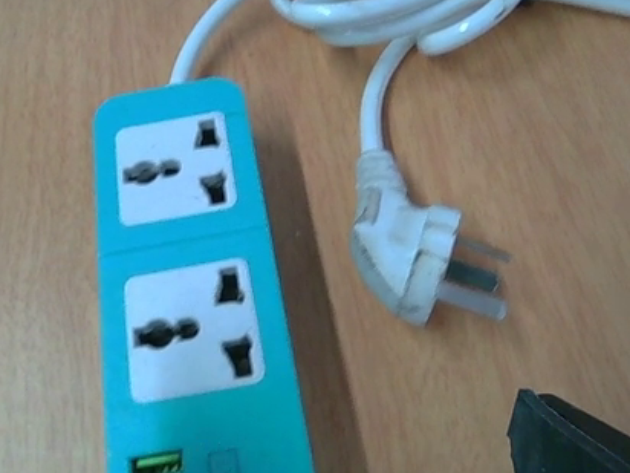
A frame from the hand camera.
Distance, please: fingertips to the plug near 402,242.
Answer: The fingertips are 86 millimetres from the plug near 402,242.
What's the approach-axis offset to the socket near 191,319 from the fingertips?
Answer: Something like 59 millimetres.
L/R offset to the socket near 191,319 from the tips?
Answer: I'd say 14 millimetres to the left.
